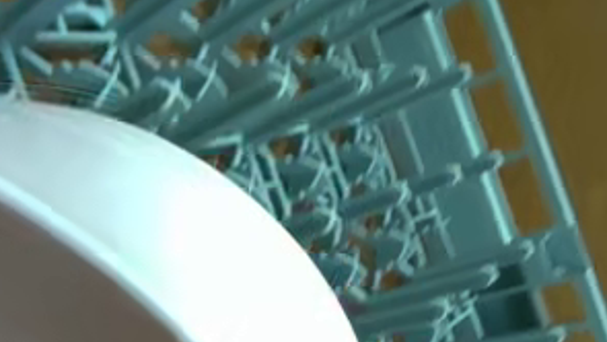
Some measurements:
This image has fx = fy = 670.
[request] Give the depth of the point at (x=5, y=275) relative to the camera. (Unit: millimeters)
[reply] Depth: 109 millimetres.
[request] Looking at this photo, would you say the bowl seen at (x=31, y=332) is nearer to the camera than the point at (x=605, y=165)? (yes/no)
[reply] yes
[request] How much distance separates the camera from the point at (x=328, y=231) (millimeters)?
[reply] Approximately 344 millimetres.
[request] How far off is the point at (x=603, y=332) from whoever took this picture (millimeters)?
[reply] Roughly 394 millimetres.
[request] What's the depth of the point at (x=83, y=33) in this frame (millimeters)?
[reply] It's 298 millimetres away.
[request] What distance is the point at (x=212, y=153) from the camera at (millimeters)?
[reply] 320 millimetres from the camera.
